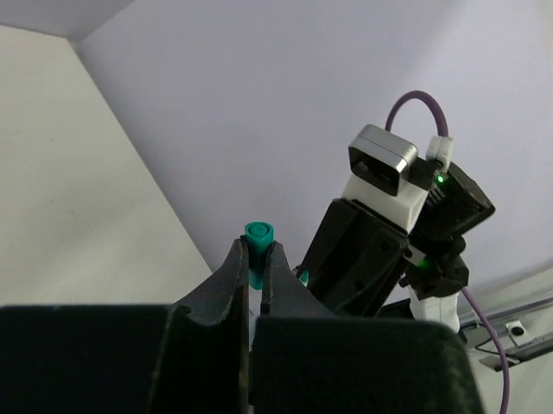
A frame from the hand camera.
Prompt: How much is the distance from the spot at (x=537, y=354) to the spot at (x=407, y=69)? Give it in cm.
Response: 64.4

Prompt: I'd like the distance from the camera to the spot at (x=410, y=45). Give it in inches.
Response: 27.1

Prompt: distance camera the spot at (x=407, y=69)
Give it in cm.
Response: 70.5

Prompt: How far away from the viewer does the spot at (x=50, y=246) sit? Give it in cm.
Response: 47.6

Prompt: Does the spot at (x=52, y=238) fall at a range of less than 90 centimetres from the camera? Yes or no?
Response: Yes.

